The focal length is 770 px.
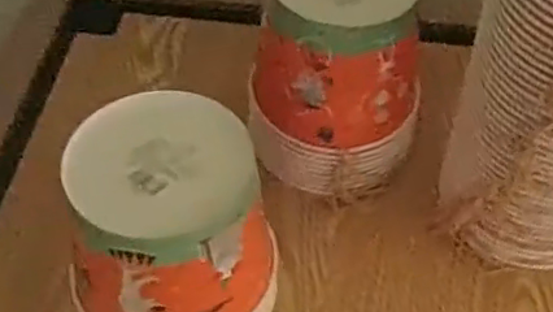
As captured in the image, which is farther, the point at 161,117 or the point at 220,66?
the point at 220,66

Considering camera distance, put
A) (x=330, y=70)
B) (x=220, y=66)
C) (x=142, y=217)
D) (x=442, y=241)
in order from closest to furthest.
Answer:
(x=142, y=217) → (x=330, y=70) → (x=442, y=241) → (x=220, y=66)

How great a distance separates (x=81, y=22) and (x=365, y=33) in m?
0.398

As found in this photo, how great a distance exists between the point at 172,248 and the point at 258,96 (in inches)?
9.30

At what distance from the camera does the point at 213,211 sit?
0.530m

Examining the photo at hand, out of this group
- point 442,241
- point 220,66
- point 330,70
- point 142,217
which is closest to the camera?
point 142,217

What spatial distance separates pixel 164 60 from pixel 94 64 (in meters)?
0.072

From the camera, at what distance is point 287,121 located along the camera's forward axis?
0.691 m

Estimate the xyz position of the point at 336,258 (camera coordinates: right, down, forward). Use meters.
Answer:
(0.054, 0.091, 0.693)

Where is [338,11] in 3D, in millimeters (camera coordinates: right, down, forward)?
(50, -119, 629)

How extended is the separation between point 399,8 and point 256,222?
212 millimetres

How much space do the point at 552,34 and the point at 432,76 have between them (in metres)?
0.375

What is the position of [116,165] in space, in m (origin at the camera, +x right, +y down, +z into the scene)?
(-0.108, 0.006, 0.539)

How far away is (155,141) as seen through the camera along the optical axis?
0.553 m

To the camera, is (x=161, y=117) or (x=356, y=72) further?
(x=356, y=72)

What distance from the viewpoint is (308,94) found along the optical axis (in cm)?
65.7

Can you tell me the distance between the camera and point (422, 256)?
0.697 metres

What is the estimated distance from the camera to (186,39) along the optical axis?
33.99 inches

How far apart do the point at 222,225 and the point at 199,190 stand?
0.098 ft

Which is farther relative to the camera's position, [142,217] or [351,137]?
[351,137]

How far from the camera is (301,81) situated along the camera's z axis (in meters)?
0.652

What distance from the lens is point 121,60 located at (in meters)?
0.836

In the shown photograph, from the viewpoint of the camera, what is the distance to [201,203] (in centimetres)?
53.2
